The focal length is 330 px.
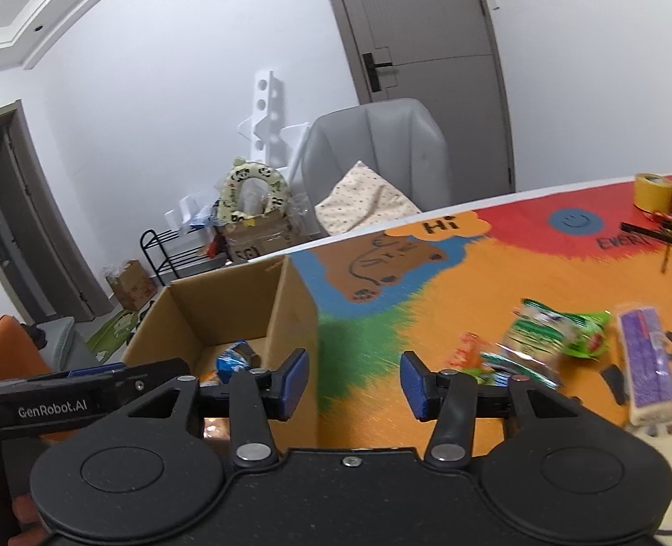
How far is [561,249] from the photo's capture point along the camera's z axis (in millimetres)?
369

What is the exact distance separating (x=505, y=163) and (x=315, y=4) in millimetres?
1528

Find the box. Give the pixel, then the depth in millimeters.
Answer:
(236, 304), 363 millimeters

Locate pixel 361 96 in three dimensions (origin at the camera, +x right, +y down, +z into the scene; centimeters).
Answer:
(13.9, -101.8, 171.4)

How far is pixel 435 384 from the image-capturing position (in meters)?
0.095

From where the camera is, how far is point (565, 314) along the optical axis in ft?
0.738

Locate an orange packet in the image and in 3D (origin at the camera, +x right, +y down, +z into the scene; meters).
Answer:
(465, 353), at (0.109, 0.068, 0.262)

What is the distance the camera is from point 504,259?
0.392 m

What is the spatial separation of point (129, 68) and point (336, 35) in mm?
1372

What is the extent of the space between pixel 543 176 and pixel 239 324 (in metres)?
1.747

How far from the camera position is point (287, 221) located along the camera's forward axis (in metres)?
1.798

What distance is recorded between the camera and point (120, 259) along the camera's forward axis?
2.338 metres

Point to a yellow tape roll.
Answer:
[653, 191]

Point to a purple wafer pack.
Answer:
(649, 366)

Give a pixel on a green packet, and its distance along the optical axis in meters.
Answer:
(551, 335), 0.210 meters

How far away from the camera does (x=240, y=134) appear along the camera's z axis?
1840 mm

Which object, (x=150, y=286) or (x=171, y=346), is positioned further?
(x=150, y=286)

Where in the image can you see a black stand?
(662, 235)

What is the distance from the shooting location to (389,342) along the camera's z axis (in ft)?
1.100

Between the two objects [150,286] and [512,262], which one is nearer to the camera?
[512,262]

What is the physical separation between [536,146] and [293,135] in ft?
4.370

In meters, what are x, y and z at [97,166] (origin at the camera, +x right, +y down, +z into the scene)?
(-1.797, -0.802, 1.919)

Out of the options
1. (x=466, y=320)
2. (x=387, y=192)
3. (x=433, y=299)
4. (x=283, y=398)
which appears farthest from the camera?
(x=387, y=192)
